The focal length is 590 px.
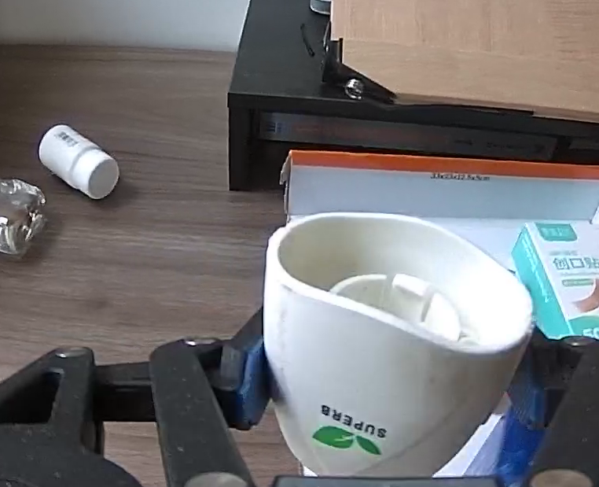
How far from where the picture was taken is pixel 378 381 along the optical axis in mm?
94

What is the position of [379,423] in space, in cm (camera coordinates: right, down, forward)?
(1.3, 3.2, 9.9)

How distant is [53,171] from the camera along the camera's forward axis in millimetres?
363

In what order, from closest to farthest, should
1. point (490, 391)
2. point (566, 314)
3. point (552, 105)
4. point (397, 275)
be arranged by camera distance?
point (490, 391) → point (397, 275) → point (566, 314) → point (552, 105)

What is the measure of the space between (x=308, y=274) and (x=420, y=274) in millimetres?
23

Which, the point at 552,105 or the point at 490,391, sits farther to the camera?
the point at 552,105

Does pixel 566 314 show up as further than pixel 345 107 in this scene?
No

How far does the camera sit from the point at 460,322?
0.371ft

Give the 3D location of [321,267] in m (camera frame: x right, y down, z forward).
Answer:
(0.004, 0.005, 0.118)

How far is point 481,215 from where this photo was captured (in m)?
0.36

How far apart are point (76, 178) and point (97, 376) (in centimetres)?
28.2

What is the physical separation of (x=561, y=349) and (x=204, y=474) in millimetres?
70

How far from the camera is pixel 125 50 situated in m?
0.51

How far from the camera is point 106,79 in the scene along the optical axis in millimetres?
469

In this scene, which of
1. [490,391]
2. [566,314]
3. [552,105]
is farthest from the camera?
[552,105]

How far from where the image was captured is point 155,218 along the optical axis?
0.36 m

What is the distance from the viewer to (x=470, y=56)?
32.4 centimetres

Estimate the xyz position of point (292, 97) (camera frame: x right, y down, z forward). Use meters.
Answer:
(-0.005, -0.083, 0.329)

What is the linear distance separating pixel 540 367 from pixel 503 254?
0.852ft

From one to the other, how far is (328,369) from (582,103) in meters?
0.30

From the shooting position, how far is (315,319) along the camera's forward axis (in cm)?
9.5

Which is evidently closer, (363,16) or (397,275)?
(397,275)

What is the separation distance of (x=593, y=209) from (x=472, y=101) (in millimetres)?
129
